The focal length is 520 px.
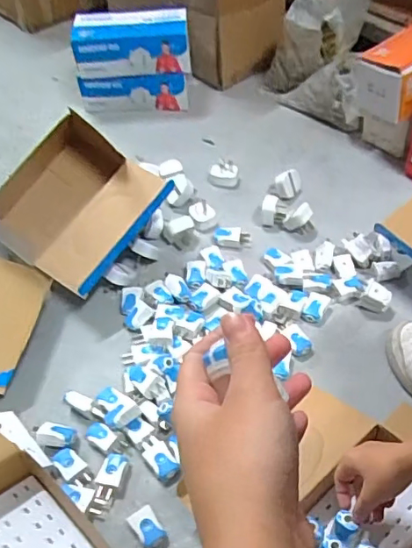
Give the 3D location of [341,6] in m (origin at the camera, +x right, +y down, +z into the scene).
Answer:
(0.271, -0.496, 1.135)

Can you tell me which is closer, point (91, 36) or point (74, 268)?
point (74, 268)

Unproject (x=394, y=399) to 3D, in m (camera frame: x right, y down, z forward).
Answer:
(0.256, 0.172, 0.663)

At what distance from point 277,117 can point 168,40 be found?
0.25m

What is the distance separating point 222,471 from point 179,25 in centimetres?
107.1

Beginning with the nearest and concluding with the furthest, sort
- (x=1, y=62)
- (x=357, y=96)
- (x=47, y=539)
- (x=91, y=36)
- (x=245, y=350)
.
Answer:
(x=245, y=350) → (x=47, y=539) → (x=357, y=96) → (x=91, y=36) → (x=1, y=62)

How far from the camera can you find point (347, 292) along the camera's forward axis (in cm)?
79.3

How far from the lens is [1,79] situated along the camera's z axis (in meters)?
1.25

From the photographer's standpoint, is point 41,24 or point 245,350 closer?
point 245,350

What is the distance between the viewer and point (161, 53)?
1.10m

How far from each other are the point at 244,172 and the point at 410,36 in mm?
352

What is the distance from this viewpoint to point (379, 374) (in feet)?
2.29

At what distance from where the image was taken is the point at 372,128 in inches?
41.21

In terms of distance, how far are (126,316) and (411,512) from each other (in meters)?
0.48

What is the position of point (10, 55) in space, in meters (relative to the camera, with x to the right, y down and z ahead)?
(-0.418, -0.447, 1.314)

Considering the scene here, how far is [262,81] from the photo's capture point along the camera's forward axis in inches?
48.33

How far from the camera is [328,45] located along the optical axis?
3.862 feet

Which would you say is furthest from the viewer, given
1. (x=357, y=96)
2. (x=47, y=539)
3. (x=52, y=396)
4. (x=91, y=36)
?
(x=91, y=36)

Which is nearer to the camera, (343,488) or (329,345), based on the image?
(343,488)

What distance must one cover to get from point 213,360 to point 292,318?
560 mm

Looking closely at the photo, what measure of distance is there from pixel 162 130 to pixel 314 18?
0.35 metres

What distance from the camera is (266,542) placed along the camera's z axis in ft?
0.48

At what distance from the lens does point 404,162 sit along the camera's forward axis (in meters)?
1.00
